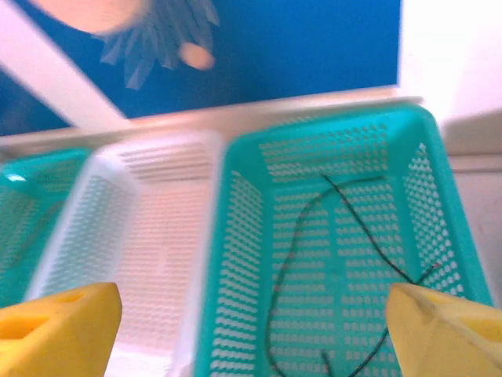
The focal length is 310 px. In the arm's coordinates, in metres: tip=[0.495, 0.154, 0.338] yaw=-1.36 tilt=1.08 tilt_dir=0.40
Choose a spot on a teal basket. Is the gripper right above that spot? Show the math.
Teal basket: pixel (330, 308)
Where the gripper would land: (347, 366)
Gap right in the image ≈ -0.010 m
Gap up in the image ≈ 0.063 m
Image right, in the arm's axes = (cos(yaw), sin(yaw)) = (cos(-1.36), sin(-1.36)) = (0.209, -0.978)
Image up, in the arm's axes = (-sin(yaw), cos(yaw)) = (0.978, 0.209)
Move = gap right × image right + gap up × image up = -0.010 × (0.209, -0.978) + 0.063 × (0.978, 0.209) = (0.060, 0.023) m
New position = tip + move = (0.495, 0.154) + (0.060, 0.023) = (0.555, 0.177) m
Length of the move = √(0.060² + 0.023²) = 0.064 m
Lined up (within 0.02 m)? 0.064 ≥ 0.02, so no
